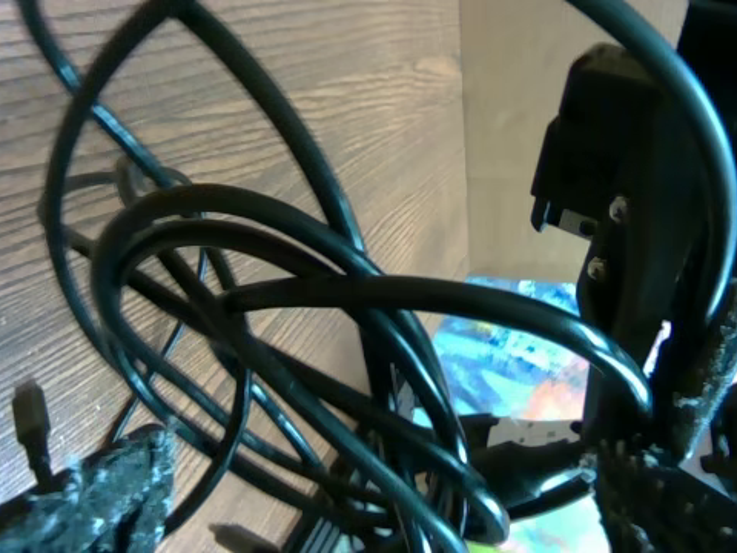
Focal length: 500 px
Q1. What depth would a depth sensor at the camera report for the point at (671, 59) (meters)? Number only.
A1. 0.085

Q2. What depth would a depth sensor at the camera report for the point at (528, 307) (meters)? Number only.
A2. 0.086

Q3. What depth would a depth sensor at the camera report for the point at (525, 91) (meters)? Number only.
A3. 0.866

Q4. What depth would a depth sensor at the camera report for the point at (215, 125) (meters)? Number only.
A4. 0.337

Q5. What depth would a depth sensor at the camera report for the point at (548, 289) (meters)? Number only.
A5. 1.023

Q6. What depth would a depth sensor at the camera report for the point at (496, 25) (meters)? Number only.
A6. 0.835

